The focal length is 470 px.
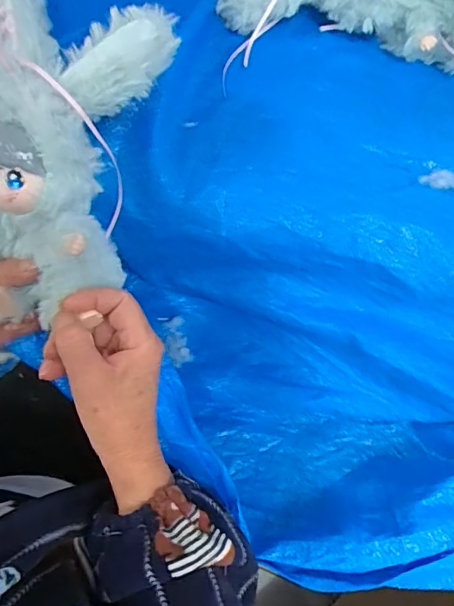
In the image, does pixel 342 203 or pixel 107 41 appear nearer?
pixel 107 41

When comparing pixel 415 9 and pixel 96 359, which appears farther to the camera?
pixel 415 9

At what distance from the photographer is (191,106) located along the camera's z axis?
389mm

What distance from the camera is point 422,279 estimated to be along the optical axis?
35.8 cm

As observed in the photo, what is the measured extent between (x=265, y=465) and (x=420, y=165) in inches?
12.19

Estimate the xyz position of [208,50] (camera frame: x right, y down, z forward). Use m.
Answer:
(-0.015, -0.211, 0.402)

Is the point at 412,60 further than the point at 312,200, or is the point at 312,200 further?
the point at 412,60

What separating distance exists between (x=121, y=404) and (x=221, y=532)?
0.101 meters

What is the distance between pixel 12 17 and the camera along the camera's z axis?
310 millimetres

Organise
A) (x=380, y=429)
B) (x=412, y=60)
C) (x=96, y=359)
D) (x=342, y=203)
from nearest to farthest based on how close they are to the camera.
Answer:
(x=96, y=359) → (x=342, y=203) → (x=412, y=60) → (x=380, y=429)

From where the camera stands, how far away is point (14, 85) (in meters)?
0.290

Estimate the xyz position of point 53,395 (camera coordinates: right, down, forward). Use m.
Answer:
(-0.181, 0.097, 0.493)

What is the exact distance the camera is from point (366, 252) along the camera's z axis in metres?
0.359

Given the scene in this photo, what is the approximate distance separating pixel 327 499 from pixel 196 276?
0.244 m

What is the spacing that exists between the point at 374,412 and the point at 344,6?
347 millimetres

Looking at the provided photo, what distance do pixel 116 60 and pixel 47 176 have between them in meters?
0.083

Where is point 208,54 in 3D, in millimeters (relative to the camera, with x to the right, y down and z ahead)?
(-16, -207, 401)

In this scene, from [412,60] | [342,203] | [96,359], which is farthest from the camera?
[412,60]

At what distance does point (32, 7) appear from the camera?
317 mm

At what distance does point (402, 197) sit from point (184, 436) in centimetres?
27.4

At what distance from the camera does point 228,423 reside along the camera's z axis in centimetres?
49.0

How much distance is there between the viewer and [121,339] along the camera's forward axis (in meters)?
0.307

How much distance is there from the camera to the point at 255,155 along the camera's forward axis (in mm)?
377
